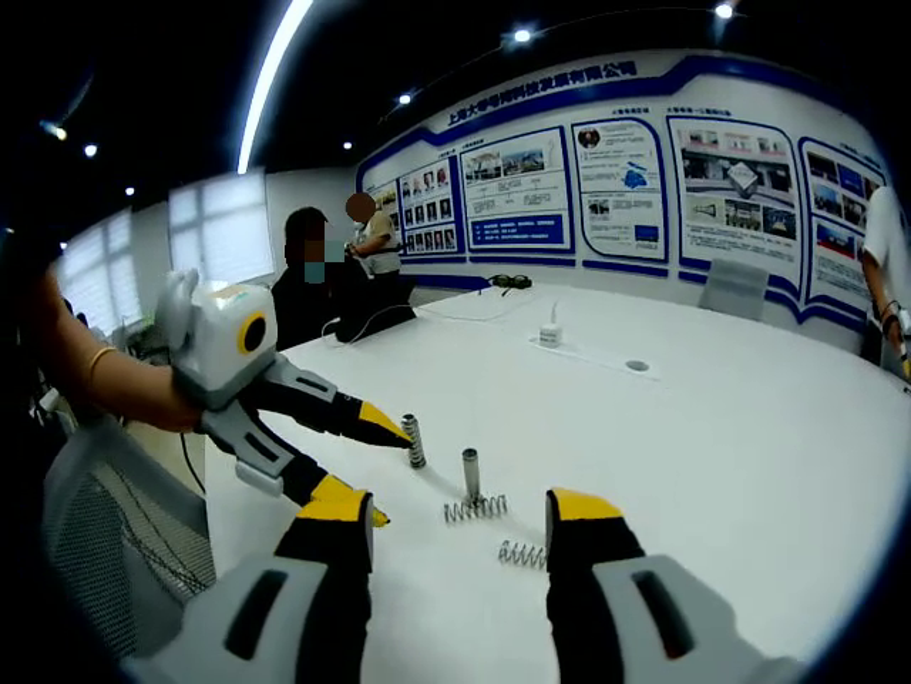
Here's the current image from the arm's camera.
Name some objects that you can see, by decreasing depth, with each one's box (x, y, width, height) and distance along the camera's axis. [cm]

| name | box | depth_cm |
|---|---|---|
| black glasses | [488, 274, 44, 22] | 111.6 |
| metal cylinder | [401, 413, 26, 56] | 26.5 |
| metal spring | [443, 494, 65, 29] | 22.6 |
| metal cylinder | [463, 447, 18, 56] | 21.0 |
| metal spring | [498, 540, 49, 30] | 18.1 |

